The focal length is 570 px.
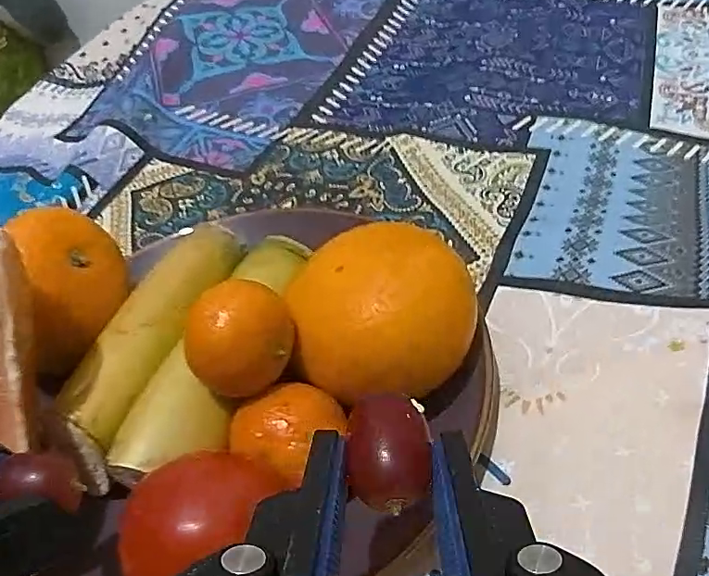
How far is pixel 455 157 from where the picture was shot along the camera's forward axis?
30.9 cm

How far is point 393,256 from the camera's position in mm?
173

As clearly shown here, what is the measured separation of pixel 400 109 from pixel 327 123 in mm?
47

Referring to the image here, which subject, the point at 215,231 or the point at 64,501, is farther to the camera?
the point at 215,231

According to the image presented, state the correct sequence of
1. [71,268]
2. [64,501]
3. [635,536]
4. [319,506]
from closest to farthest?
[319,506] → [64,501] → [635,536] → [71,268]

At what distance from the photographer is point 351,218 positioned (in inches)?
10.11

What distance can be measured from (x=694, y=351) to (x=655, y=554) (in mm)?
76

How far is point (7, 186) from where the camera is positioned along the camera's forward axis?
13.81 inches

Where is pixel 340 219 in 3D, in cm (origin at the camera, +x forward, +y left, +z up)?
(25.7, 0.6, 3.1)

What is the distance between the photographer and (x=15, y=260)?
0.482 feet

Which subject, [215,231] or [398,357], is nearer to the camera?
[398,357]

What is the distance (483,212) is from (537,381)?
4.19 inches

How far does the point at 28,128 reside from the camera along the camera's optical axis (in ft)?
1.403

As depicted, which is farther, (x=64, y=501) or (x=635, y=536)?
(x=635, y=536)

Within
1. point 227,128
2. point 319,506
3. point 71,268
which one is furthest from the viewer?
point 227,128

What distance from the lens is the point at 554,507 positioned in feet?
0.509

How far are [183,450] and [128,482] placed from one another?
2.6 cm

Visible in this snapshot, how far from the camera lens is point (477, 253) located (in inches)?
9.81

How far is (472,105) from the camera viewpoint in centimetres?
33.0

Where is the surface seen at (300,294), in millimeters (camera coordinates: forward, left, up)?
(182, 17, -2)

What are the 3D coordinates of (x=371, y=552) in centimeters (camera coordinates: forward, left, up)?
(14.4, -0.4, -7.1)

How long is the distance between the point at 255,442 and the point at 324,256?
6.4 centimetres

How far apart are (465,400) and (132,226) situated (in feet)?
0.720
